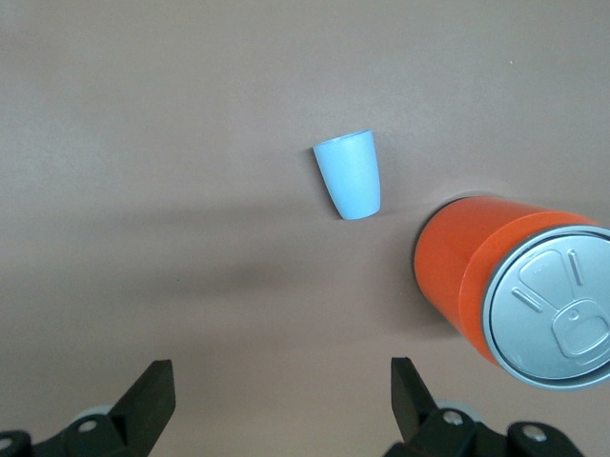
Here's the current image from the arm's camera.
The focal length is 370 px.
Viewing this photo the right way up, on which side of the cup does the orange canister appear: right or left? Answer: Right
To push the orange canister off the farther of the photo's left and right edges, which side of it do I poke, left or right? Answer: Right
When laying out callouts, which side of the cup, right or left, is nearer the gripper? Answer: Left
